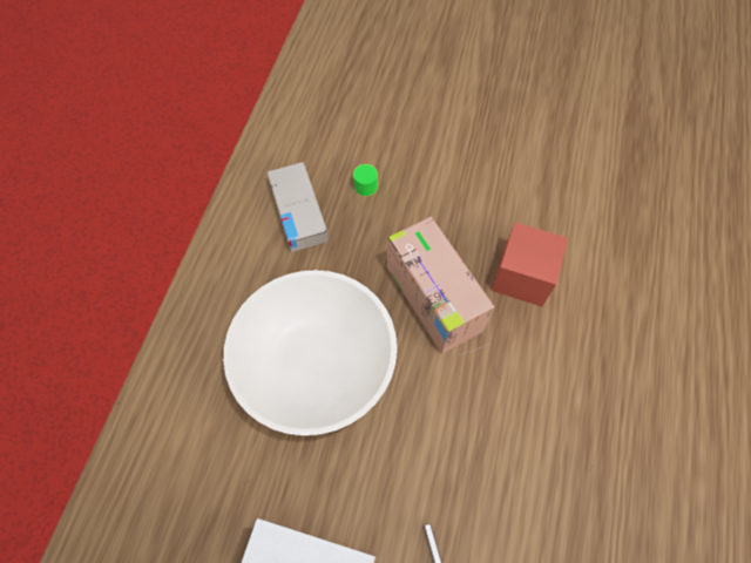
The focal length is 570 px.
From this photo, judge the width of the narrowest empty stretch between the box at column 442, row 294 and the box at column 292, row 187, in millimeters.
44
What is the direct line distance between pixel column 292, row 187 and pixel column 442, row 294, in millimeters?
133
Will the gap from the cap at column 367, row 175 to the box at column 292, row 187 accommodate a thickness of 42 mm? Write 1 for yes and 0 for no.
0
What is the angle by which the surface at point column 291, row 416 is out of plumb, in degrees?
39
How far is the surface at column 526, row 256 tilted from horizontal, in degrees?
0
